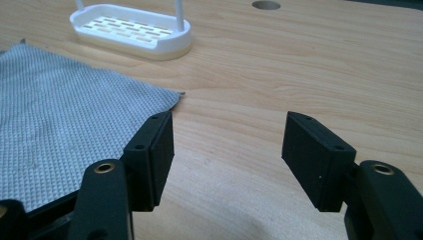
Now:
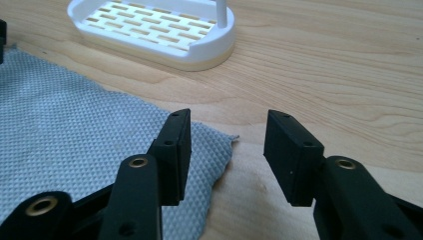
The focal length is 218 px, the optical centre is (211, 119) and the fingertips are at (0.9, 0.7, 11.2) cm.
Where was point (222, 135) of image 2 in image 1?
[173, 92]
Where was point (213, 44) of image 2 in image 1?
[174, 40]
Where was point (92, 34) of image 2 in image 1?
[87, 35]
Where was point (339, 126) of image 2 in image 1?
[253, 90]
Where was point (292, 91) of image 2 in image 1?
[226, 72]
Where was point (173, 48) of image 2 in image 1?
[146, 44]
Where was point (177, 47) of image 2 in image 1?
[149, 44]
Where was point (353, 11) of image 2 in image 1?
[276, 31]
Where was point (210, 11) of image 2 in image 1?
[175, 24]
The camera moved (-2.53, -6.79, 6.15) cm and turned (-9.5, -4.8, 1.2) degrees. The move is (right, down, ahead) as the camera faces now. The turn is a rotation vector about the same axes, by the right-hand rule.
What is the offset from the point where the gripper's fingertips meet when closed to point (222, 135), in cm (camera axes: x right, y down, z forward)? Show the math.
Match in image 1: (173, 92)
Lens distortion: small
Corrected for the turn = (173, 92) rotated by (9.5, 4.8, -1.2) degrees = (190, 55)
Shift in y = 55 - 135 = -80 px
Pixels from centre = 55 - 119 = -64 px
Depth = (focal length · move down - pixels from centre · move ahead) / shift = (218 · (-6.79) - (-64) · 6.15) / (-80) = (-1480.22 - (-393.6)) / (-80) = -1086.62 / (-80) = 13.6 cm
Right of the camera = (x - centre x) · depth / focal length = (222 - 211) · 13.6 / 218 = 0.7 cm
Down from the camera = (y - centre y) · depth / focal length = (135 - 119) · 13.6 / 218 = 1.0 cm
From the fingertips = (right, down, depth) - fingertips = (0.7, 1.0, 13.6) - (0.9, 0.7, 11.2) = (-0.2, 0.3, 2.4) cm
Would closing now pinch that exact spot? no
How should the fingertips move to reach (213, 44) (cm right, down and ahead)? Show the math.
Match in image 1: (174, 40)
Lens distortion: small
Corrected for the turn = (174, 40) rotated by (9.5, 4.8, -1.2) degrees = (188, -2)
Shift in y = -2 - 44 = -46 px
Pixels from centre = -2 - 119 = -121 px
Depth = (focal length · move down - pixels from centre · move ahead) / shift = (218 · (-6.79) - (-121) · 6.15) / (-46) = (-1480.22 - (-744.15)) / (-46) = -736.07 / (-46) = 16.0 cm
Right of the camera = (x - centre x) · depth / focal length = (213 - 211) · 16.0 / 218 = 0.1 cm
Down from the camera = (y - centre y) · depth / focal length = (44 - 119) · 16.0 / 218 = -5.5 cm
From the fingertips = (right, down, depth) - fingertips = (0.1, -5.5, 16.0) - (0.9, 0.7, 11.2) = (-0.8, -6.2, 4.8) cm
Would closing now pinch that exact spot? no
